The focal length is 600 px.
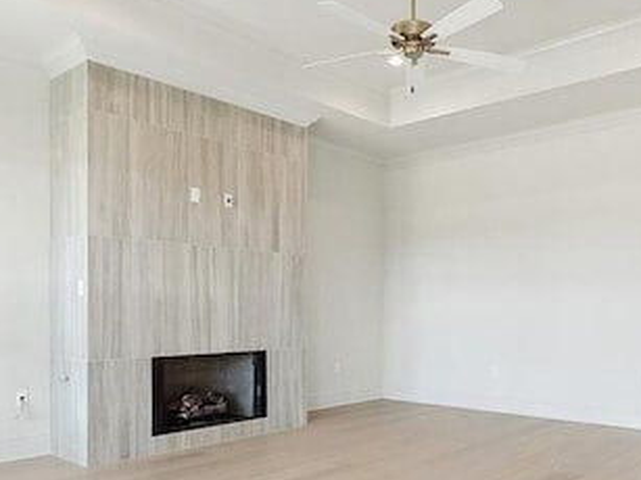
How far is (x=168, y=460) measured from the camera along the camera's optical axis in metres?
4.54

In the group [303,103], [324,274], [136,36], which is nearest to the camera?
[136,36]

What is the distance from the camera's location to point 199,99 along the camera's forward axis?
17.6ft

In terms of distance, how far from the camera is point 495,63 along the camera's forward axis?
3829 millimetres

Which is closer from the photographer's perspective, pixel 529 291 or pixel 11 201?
pixel 11 201

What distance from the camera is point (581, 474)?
3550 millimetres

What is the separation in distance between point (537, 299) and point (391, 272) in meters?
2.05

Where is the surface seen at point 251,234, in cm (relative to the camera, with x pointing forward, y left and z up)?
(555, 56, 2)

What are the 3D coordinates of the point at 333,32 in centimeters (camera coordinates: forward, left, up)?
(494, -14, 157)

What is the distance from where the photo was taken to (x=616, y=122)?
17.7 feet

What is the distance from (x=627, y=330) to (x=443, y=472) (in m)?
2.47

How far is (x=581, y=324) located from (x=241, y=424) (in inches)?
129

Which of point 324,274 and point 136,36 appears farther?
point 324,274

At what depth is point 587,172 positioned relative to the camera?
559cm

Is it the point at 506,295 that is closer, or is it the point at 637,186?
the point at 637,186

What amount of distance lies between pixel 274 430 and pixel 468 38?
3722 millimetres

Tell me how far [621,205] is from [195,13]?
3.88 m

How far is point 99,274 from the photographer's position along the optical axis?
15.4 ft

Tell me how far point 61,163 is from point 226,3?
1.72m

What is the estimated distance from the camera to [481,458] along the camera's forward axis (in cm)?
412

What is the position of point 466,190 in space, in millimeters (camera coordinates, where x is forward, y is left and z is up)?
(6680, -1655, 544)

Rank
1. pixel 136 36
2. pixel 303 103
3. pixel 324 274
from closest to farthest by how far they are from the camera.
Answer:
pixel 136 36 < pixel 303 103 < pixel 324 274

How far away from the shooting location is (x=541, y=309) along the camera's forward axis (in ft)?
18.9
